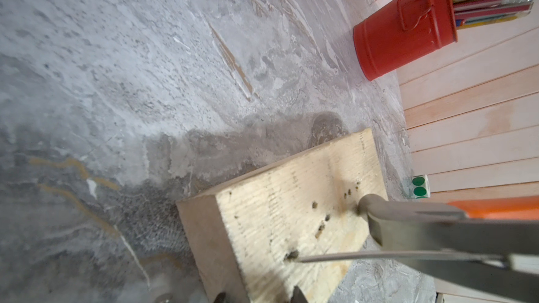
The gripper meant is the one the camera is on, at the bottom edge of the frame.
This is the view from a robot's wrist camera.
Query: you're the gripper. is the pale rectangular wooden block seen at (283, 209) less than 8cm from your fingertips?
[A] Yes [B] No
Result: A
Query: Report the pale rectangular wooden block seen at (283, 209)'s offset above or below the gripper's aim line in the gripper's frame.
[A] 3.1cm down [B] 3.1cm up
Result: B
